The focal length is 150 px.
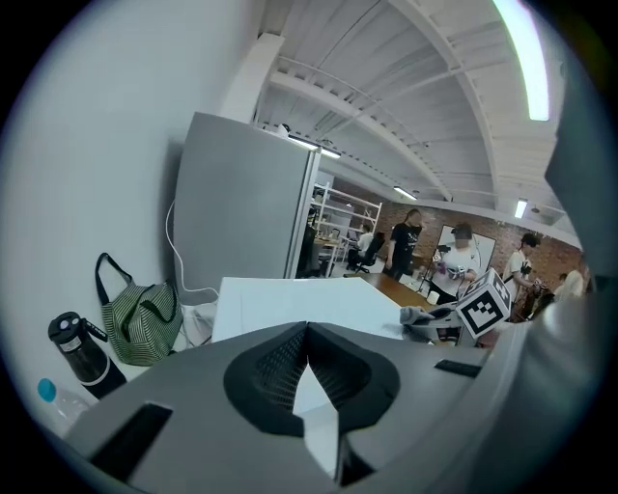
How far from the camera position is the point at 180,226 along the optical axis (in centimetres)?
43.1

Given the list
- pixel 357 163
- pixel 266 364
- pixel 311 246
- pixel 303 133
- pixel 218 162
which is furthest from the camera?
pixel 357 163

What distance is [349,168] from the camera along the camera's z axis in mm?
3436

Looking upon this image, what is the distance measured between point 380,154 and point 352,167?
0.912 m

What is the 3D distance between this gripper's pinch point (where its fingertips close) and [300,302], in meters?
0.194

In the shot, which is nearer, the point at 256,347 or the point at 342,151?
the point at 256,347

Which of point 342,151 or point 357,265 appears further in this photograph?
point 357,265

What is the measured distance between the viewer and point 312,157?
0.605 meters

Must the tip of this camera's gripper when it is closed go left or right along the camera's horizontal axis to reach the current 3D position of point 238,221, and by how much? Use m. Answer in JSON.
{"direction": "left", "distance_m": 0.292}

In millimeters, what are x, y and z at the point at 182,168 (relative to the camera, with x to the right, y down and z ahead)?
(-451, -268, 386)

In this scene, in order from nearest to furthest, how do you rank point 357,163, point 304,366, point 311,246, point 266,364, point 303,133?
point 266,364
point 304,366
point 311,246
point 303,133
point 357,163

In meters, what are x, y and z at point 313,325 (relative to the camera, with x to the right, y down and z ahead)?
(0.003, 0.058, 0.095)

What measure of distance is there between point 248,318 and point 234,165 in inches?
20.92

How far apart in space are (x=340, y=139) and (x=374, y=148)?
0.668 meters

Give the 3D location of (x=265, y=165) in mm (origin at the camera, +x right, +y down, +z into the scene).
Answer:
(-178, -319, 539)

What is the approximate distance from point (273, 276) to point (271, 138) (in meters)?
0.625

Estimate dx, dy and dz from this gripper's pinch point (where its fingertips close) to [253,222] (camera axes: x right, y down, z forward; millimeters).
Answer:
(-239, -142, 472)

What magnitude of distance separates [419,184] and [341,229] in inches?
97.04

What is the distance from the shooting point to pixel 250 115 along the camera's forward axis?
1018mm

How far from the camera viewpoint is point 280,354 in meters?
0.069

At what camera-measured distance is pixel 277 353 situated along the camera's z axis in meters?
0.066

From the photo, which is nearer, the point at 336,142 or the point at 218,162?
the point at 218,162

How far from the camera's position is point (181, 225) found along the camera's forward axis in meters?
0.432

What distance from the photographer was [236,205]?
0.527 metres

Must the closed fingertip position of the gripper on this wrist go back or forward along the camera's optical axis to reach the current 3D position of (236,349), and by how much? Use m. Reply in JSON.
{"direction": "back", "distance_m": 0.051}

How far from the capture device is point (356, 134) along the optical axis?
2114 millimetres

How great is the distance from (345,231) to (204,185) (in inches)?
141.57
